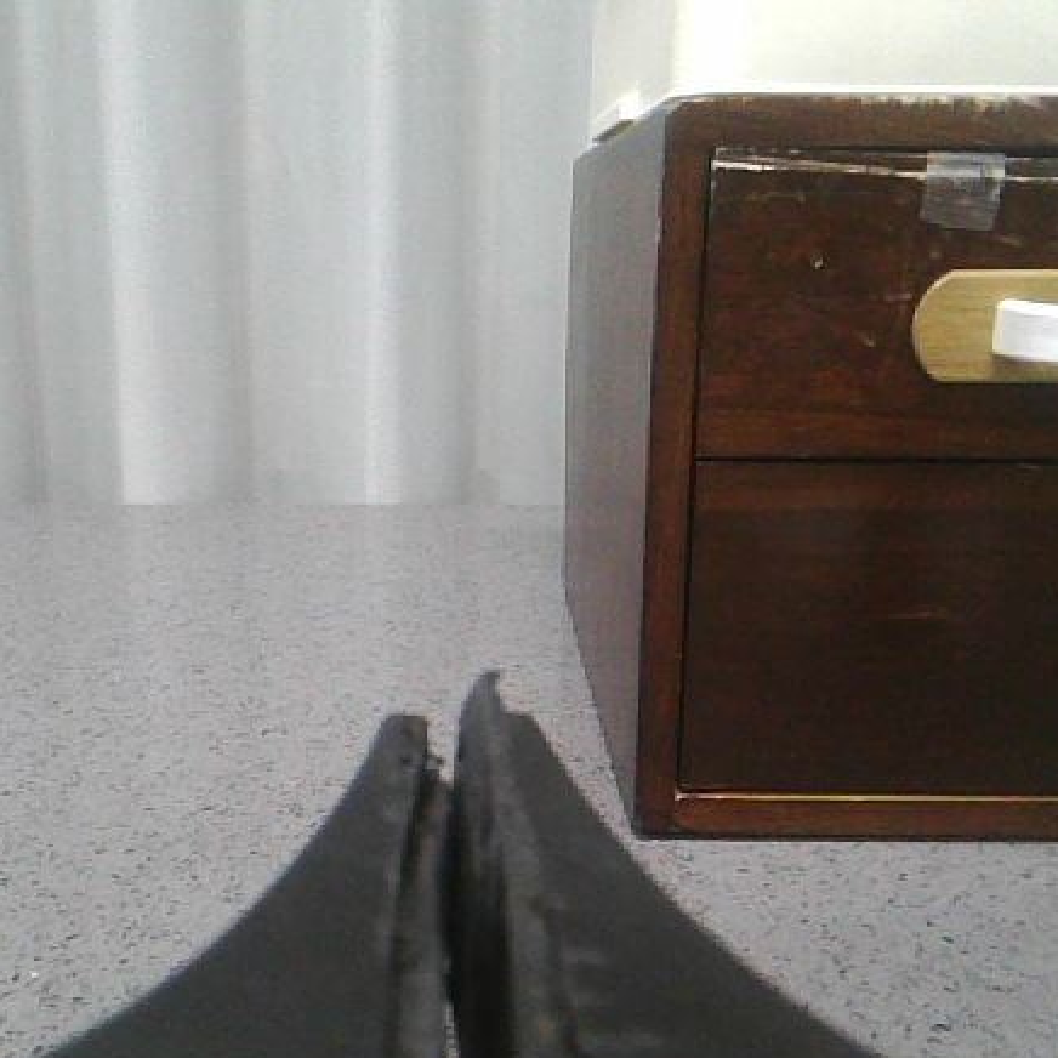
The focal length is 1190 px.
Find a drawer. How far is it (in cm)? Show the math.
Location: (959, 629)
Edge pixels: (957, 797), (960, 464)
Apparent size = sqrt((960 - 957)**2 + (797 - 464)**2) = 333 px
Actual size ~ 9.9 cm
Distance = focal length * actual size / apparent size = 1190 * 9.9 / 333 = 35.4 cm
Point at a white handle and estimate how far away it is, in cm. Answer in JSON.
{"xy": [1047, 333], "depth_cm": 29.1}
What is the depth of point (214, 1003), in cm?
6.3
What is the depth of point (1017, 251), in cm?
31.1
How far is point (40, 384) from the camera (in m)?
0.753
